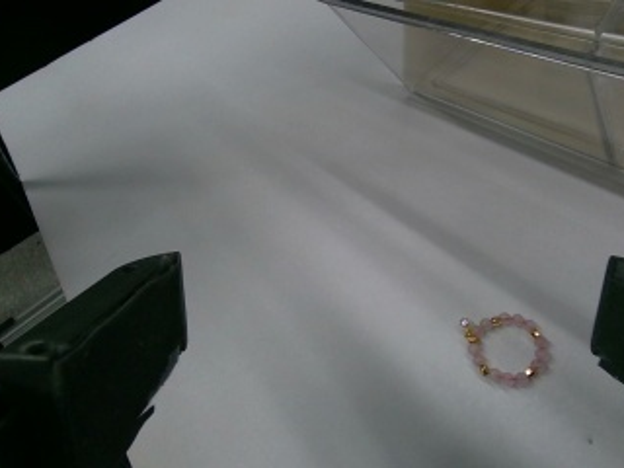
Q: Can you tell how far the spot at pixel column 576, row 270 is from the camera?
A: 0.157 m
B: 0.094 m
A: A: 0.157 m
Q: Work out how far the spot at pixel column 591, row 305 is from the camera's viewpoint.
A: 0.147 m
B: 0.241 m
C: 0.090 m
A: A: 0.147 m
Q: Range to the spot at pixel column 445, row 318?
A: 0.164 m
B: 0.100 m
A: A: 0.164 m
Q: So how far is the spot at pixel column 576, row 270 from the spot at pixel column 151, row 320?
A: 0.108 m
B: 0.219 m
C: 0.154 m
D: 0.311 m
A: C: 0.154 m
Q: Compared to the spot at pixel column 324, row 406, how much farther from the lens is the spot at pixel column 490, row 180?
A: 0.201 m
B: 0.065 m
C: 0.037 m
D: 0.115 m
A: C: 0.037 m
Q: Depth to the spot at pixel column 151, row 320, please.
A: 0.042 m
B: 0.022 m
C: 0.077 m
A: C: 0.077 m
Q: The spot at pixel column 591, row 305 to the spot at pixel column 324, row 406, how far?
A: 0.106 m
B: 0.014 m
C: 0.054 m
D: 0.027 m
A: A: 0.106 m
Q: What's the distance to the spot at pixel column 609, row 145 from the camera position?
A: 0.159 m
B: 0.048 m
C: 0.288 m
D: 0.087 m
A: A: 0.159 m
